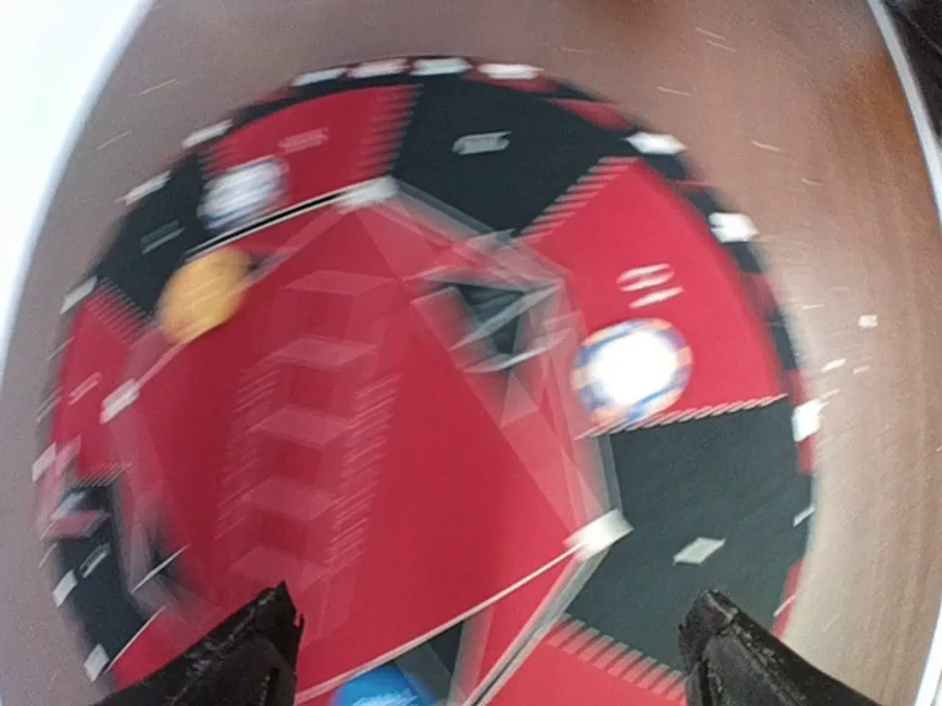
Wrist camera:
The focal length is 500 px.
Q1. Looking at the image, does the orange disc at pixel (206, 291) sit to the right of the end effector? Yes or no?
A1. no

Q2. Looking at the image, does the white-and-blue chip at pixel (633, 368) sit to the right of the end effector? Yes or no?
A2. yes

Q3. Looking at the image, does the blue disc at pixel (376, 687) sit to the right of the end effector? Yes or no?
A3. no

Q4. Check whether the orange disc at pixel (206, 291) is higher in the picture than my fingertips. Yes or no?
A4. Yes.

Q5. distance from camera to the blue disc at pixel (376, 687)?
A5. 20cm.

